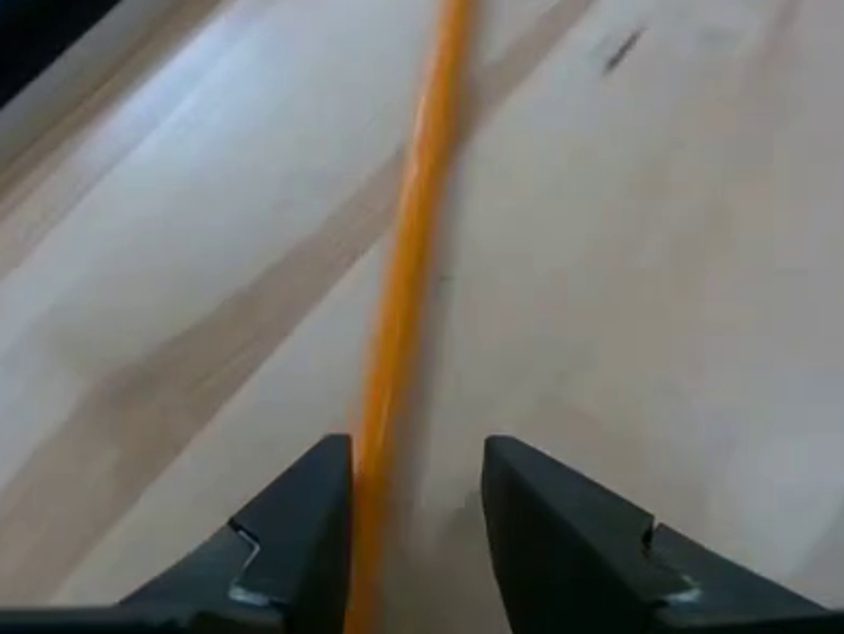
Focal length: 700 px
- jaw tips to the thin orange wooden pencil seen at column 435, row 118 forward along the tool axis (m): 0.05
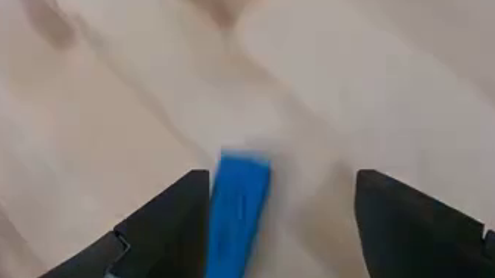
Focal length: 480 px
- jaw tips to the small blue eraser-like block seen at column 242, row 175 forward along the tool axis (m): 0.06
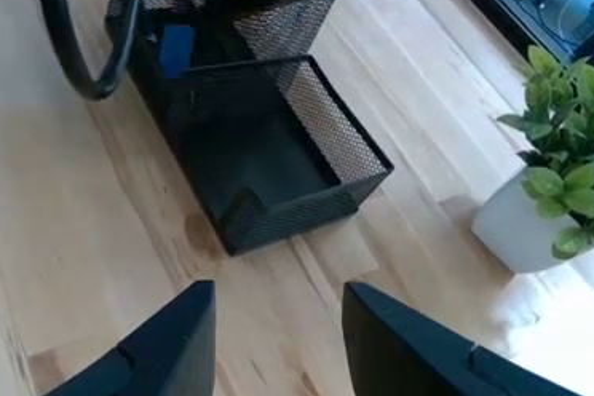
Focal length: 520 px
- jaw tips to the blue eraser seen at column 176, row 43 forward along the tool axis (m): 0.28
